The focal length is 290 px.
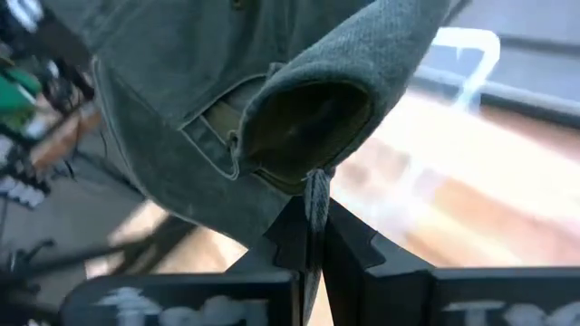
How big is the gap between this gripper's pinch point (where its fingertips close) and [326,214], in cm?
1.9

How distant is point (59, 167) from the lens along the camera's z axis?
136.4cm

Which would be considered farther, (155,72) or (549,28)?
(549,28)

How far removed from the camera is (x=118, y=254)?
0.506m

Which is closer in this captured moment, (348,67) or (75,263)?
(348,67)

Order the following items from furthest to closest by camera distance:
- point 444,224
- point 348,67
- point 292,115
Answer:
point 444,224 > point 292,115 > point 348,67

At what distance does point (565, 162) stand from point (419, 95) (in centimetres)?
22.3

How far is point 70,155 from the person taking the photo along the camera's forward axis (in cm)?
129.3

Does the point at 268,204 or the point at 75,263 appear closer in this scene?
the point at 268,204

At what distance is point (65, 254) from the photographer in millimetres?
465

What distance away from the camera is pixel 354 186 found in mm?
469

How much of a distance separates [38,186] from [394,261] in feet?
5.709

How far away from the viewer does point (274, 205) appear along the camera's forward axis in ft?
0.435

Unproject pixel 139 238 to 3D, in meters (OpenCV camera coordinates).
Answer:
(-0.266, 0.134, 0.524)

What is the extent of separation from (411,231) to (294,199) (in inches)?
13.49

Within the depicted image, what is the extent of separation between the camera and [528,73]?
44.0 centimetres

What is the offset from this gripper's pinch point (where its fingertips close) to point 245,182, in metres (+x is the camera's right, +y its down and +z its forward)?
(-0.031, -0.009, 0.031)

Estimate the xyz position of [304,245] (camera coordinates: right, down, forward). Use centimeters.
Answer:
(0.4, 1.9, 6.9)

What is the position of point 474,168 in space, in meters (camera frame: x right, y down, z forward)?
(0.256, 0.008, 0.403)

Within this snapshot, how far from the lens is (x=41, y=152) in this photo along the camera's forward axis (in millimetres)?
1266

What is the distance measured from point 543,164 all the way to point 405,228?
188 millimetres

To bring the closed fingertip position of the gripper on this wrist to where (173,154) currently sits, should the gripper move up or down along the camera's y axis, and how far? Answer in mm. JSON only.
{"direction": "up", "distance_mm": 23}

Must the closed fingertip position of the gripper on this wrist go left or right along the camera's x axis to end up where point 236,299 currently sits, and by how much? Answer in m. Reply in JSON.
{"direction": "left", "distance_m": 0.017}

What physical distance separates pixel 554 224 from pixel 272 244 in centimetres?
40.3

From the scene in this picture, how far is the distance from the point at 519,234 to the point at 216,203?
365 millimetres

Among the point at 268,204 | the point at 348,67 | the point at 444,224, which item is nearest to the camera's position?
the point at 348,67

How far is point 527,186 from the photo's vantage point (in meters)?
0.363
